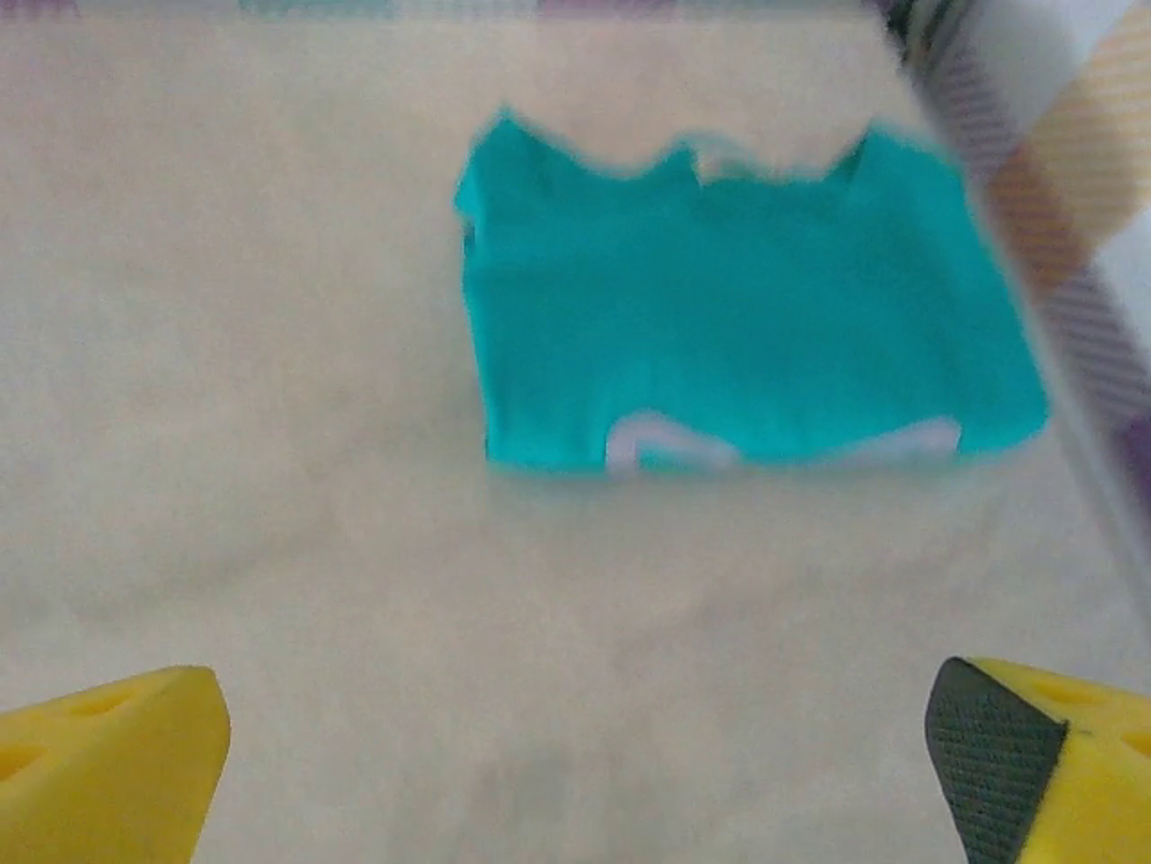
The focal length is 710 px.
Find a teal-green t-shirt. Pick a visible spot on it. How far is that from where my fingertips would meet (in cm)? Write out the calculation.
Where the fingertips would meet: at (578, 701), depth ≈ 9.3 cm
Teal-green t-shirt: at (738, 342), depth ≈ 25.9 cm
Ahead = object depth - fingertip depth = 25.9 - 9.3 = 16.6 cm
Right of the fingertips ≈ 6.1 cm
Down from the fingertips ≈ -6.9 cm
Total distance = sqrt(ahead^2 + right^2 + down^2) = sqrt(16.6^2 + 6.1^2 + (-6.9)^2) = 19.0 cm
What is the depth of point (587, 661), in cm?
25.3
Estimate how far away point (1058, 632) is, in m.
0.269
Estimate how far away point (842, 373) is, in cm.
26.1
